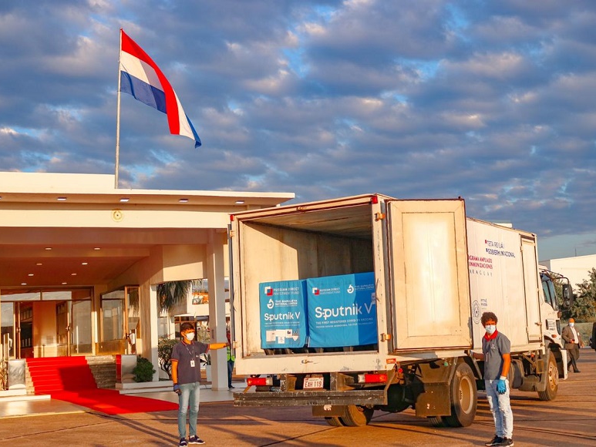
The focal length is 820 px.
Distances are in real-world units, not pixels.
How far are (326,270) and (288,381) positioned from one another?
9.28 feet

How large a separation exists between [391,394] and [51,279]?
22.3 m

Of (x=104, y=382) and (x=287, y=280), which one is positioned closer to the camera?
(x=287, y=280)

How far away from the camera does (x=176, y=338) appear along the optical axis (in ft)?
143

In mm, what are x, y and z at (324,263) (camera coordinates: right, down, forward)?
(452, 665, 13753)

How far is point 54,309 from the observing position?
34005 millimetres

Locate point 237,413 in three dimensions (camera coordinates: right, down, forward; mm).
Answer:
(-1204, 3758, 16267)

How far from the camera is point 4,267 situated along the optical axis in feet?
88.9

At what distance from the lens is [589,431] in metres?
10.8

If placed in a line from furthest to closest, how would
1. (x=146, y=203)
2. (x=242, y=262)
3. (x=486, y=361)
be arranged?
(x=146, y=203)
(x=242, y=262)
(x=486, y=361)

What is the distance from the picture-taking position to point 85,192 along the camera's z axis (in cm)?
1795

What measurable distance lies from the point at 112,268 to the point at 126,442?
17.5m

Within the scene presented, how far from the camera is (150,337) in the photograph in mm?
24683

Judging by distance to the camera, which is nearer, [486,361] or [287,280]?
[486,361]

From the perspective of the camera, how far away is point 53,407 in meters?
19.7

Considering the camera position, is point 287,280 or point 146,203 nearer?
point 287,280

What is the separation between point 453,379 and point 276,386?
246 centimetres

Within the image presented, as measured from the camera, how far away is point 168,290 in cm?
4127

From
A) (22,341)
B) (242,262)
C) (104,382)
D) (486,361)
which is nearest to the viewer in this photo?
(486,361)

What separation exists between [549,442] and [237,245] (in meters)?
5.13

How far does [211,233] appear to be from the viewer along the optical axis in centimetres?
2170

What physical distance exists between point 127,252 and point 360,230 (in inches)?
515

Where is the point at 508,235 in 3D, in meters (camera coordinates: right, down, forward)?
(3.53, 0.20, 13.75)
